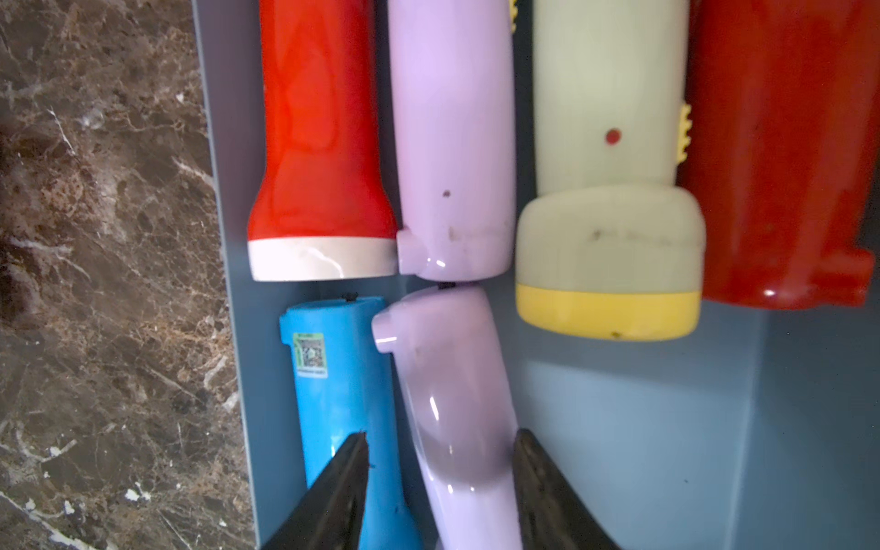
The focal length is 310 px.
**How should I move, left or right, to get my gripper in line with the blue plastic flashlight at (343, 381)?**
left

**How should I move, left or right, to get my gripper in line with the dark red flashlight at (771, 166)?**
right

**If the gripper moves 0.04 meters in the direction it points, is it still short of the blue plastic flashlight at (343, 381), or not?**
no

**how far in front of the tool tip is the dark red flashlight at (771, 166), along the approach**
0.013 meters

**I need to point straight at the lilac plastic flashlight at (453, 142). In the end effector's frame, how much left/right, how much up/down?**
right 0.003 meters, up 0.080 meters

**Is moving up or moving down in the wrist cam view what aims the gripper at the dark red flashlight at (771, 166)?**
up

